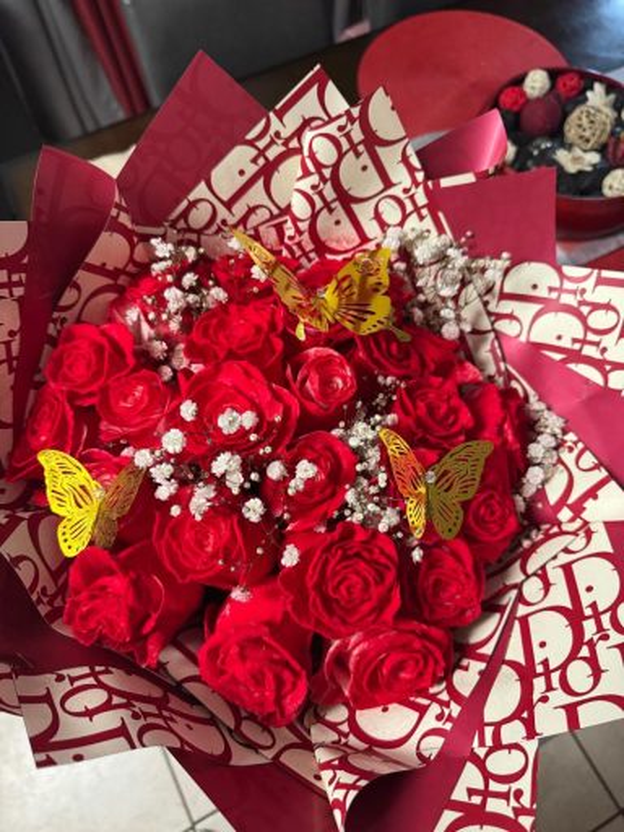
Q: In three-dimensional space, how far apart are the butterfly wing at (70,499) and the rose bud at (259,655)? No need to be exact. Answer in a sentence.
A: The distance is about 13 cm.
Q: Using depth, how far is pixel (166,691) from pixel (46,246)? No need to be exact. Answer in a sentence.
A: I'd say 27 cm.
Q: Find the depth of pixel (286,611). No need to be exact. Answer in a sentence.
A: I'd estimate 62 cm.
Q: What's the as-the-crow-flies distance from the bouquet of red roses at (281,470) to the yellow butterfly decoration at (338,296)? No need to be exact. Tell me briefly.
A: Approximately 10 cm.
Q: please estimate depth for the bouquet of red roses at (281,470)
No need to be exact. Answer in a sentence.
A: The depth is 60 cm.
